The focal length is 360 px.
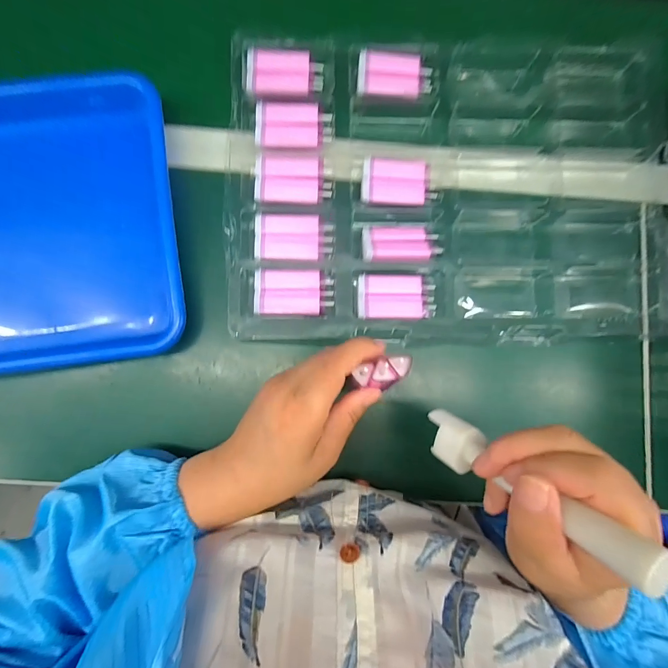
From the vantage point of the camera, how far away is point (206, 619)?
186 millimetres

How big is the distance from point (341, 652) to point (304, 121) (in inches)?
15.60

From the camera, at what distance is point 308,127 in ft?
1.105

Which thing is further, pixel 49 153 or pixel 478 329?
pixel 49 153

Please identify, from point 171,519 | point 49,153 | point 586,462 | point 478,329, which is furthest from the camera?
point 49,153

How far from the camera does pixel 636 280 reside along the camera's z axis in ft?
1.149

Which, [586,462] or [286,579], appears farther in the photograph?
[286,579]

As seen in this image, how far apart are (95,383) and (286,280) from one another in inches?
7.85

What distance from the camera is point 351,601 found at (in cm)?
20.3

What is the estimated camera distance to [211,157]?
13.74 inches

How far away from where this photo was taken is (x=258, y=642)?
18.7cm

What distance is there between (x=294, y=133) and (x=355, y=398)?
0.253 metres

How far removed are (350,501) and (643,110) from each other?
1.543 ft

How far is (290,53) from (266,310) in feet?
0.815

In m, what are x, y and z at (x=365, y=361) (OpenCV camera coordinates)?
(0.021, 0.018, 0.237)

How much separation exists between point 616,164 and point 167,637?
51.9 cm

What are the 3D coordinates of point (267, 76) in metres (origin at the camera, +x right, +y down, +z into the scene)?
(-0.062, -0.242, 0.337)

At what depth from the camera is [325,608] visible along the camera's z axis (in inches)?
7.96

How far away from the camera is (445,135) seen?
364mm

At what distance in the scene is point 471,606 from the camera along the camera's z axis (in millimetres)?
190

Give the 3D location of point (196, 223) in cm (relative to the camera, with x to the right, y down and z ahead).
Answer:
(-13.2, -10.6, 34.4)

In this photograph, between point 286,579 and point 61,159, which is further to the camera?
point 61,159

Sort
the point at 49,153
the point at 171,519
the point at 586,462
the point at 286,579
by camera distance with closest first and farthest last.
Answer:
the point at 586,462, the point at 286,579, the point at 171,519, the point at 49,153
